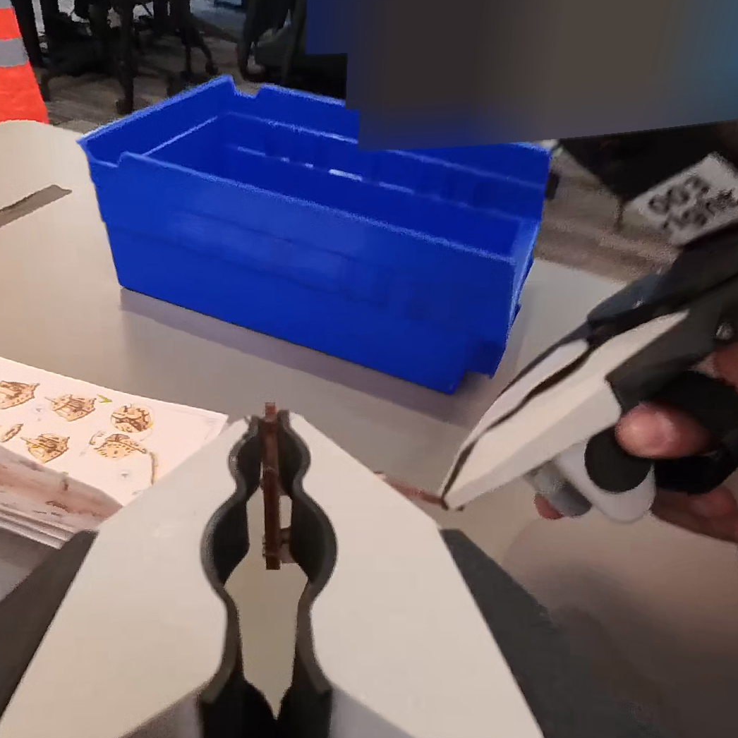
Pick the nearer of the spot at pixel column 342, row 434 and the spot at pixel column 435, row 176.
spot at pixel column 342, row 434
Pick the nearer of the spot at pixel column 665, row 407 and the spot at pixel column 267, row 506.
spot at pixel column 267, row 506
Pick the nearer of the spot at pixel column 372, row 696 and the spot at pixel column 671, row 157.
spot at pixel column 372, row 696
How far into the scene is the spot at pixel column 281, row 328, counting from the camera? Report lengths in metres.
0.412
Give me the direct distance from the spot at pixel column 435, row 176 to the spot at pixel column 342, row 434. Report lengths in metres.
0.266
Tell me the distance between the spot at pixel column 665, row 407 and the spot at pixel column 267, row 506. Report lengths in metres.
0.152
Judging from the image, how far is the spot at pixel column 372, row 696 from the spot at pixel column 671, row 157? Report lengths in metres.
0.243
